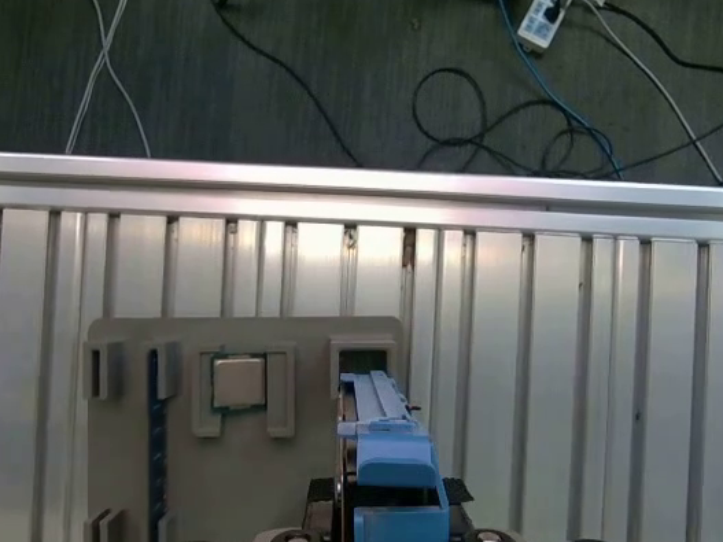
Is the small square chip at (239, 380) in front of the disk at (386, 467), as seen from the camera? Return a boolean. false
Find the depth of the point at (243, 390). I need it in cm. approx. 34.2 cm
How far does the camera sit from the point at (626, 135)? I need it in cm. approx. 125.1 cm
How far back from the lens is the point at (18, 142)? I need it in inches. approx. 48.1 in
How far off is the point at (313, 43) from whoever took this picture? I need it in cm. approx. 124.0 cm
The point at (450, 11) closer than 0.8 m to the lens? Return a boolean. false
